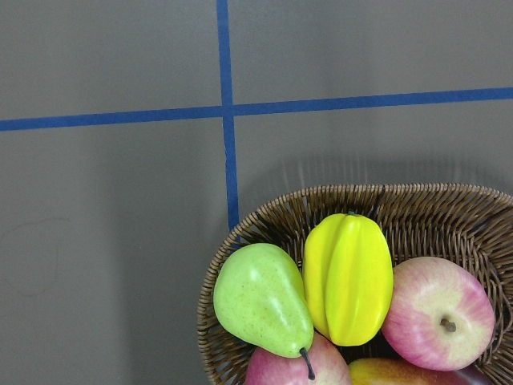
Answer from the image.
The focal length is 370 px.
Q1. Is the breadth of the starfruit smaller than 100 mm? Yes or no?
A1. Yes.

Q2. How much jaw opening does the pear require? (Unit: millimeters)
A2. 68 mm.

Q3. The starfruit — depth? (Unit: millimeters)
A3. 273 mm.

Q4. What distance is the pear from the camera at? (Unit: millimeters)
A4. 264 mm.

Q5. From the image, estimate how long the starfruit really is. (Unit: millimeters)
A5. 99 mm.

Q6. Determine the distance from the pear located at (260,301) to the starfruit located at (349,277). (Unit: millimeters)
A6. 69 mm.

